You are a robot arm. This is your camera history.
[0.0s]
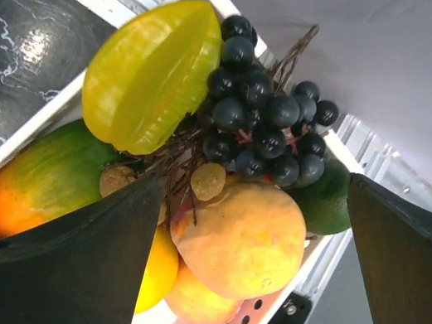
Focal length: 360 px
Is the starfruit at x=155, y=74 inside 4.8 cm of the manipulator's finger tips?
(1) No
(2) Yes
(1)
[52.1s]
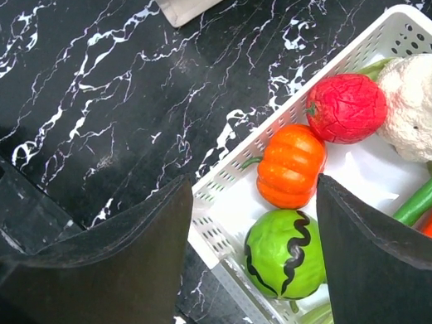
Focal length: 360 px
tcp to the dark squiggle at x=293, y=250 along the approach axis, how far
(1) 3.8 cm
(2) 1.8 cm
(1)
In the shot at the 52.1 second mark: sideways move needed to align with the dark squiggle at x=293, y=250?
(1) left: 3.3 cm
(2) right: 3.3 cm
(2)
